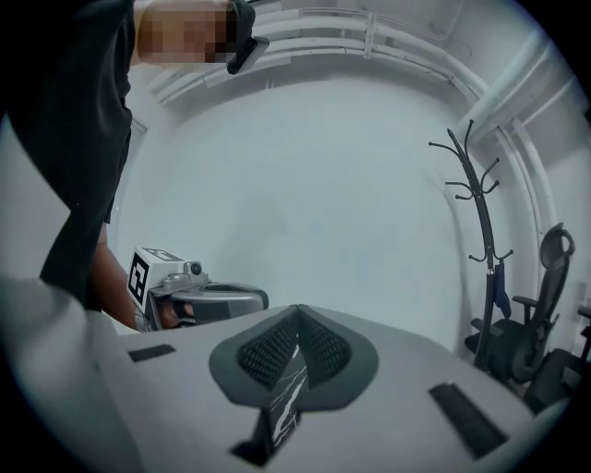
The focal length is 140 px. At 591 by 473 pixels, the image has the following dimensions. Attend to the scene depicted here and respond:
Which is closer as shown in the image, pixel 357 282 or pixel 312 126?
pixel 357 282

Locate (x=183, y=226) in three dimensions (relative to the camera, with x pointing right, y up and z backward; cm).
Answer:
(-76.4, 6.6, -77.8)

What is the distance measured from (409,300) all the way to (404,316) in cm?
9.0

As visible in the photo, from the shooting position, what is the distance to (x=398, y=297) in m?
0.60

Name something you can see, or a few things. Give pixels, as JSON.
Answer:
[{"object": "coat stand", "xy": [487, 238]}]

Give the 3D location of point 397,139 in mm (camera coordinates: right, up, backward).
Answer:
(683, 666, -708)

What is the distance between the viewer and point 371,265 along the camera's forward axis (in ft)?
2.10

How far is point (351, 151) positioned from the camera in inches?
28.69

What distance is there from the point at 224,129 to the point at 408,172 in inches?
53.09

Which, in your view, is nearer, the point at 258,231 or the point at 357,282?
the point at 357,282

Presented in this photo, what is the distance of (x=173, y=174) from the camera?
2.833ft

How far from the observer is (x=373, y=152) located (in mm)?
713

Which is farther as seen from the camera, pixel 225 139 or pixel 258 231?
pixel 225 139

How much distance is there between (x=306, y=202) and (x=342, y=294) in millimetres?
502

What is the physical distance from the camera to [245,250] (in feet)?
2.36

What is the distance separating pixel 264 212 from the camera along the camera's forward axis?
0.74 metres

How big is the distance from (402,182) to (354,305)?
0.74 m

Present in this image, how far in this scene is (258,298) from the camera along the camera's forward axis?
13.9 cm
